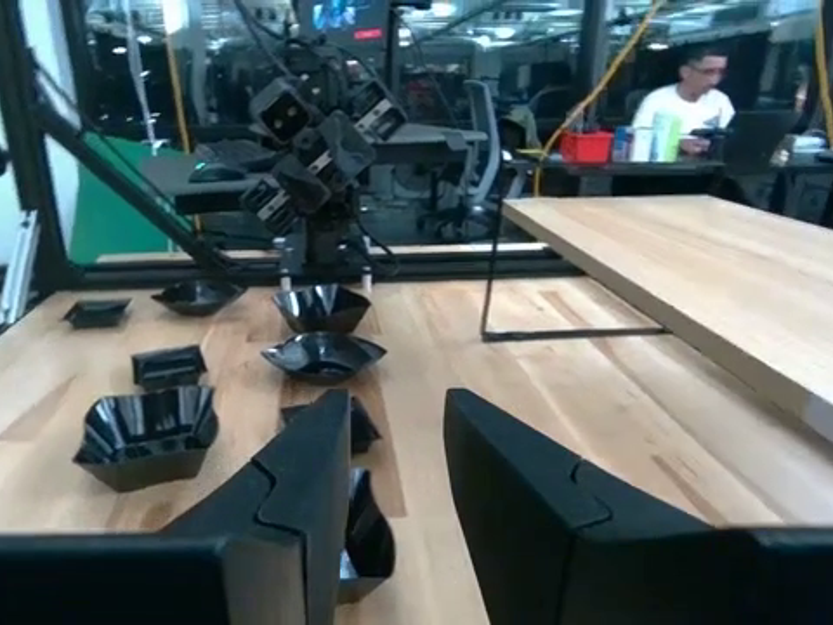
To reach the glossy black dish at pixel column 150, row 436, the glossy black leaf-like mini plate at pixel column 318, row 356 would have to move horizontally in the image, toward the left.
From the camera's view, relative to the glossy black leaf-like mini plate at pixel column 318, row 356, the glossy black wavy-edged mini plate at pixel column 163, row 367 is on the left.
